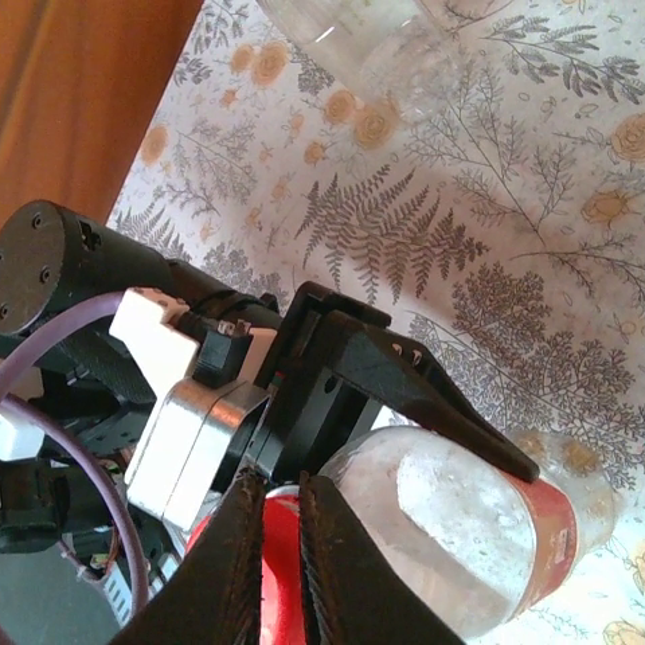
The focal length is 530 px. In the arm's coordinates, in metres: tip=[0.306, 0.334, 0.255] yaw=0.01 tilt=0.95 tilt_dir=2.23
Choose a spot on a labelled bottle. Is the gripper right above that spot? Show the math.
Labelled bottle: pixel (445, 526)
Going straight down, the gripper lands at: (458, 480)
Error right in the image ≈ -0.004 m
Error up in the image ≈ -0.013 m
Image right, in the arm's axes = (cos(yaw), sin(yaw)) = (cos(0.01), sin(0.01)) = (1.000, 0.010)
Image up, in the arm's axes = (-sin(yaw), cos(yaw)) = (-0.010, 1.000)
Move = error right · image right + error up · image up = -0.004 · (1.000, 0.010) + (-0.013) · (-0.010, 1.000) = (-0.004, -0.013) m
Target = tip + move = (0.306, 0.334) + (-0.004, -0.013) = (0.302, 0.321) m
Length of the move = √((-0.004)² + (-0.013)²) = 0.014 m
Lined up (within 0.02 m)? 0.014 < 0.02, so yes
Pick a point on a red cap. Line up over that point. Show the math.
Red cap: pixel (282, 571)
Going straight down, the gripper lands at: (458, 480)
Error right in the image ≈ 0.001 m
Error up in the image ≈ -0.012 m
Image right, in the arm's axes = (cos(yaw), sin(yaw)) = (cos(0.01), sin(0.01)) = (1.000, 0.010)
Image up, in the arm's axes = (-sin(yaw), cos(yaw)) = (-0.010, 1.000)
Move = error right · image right + error up · image up = 0.001 · (1.000, 0.010) + (-0.012) · (-0.010, 1.000) = (0.001, -0.012) m
Target = tip + move = (0.306, 0.334) + (0.001, -0.012) = (0.307, 0.322) m
Length of the move = √(0.001² + (-0.012)²) = 0.012 m
Lined up to begin with (within 0.02 m)? 0.012 < 0.02, so yes
